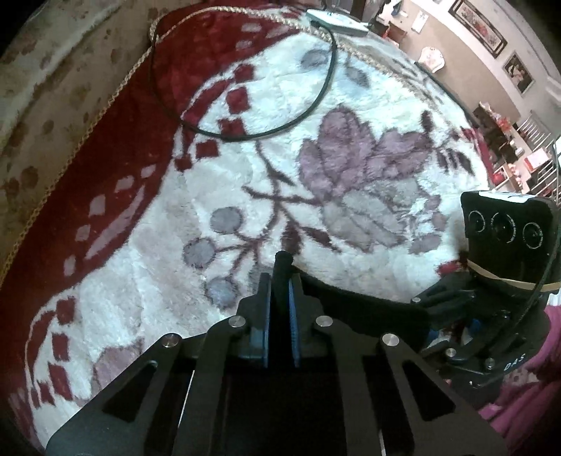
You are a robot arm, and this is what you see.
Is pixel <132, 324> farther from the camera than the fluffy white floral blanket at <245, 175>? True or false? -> false
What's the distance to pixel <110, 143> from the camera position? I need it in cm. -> ~16.2 cm
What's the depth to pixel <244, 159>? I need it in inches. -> ~7.5 in
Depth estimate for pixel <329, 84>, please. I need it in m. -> ~0.162 m
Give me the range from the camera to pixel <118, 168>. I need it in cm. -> ~16.3 cm
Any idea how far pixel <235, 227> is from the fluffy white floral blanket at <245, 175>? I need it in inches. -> ~2.2 in
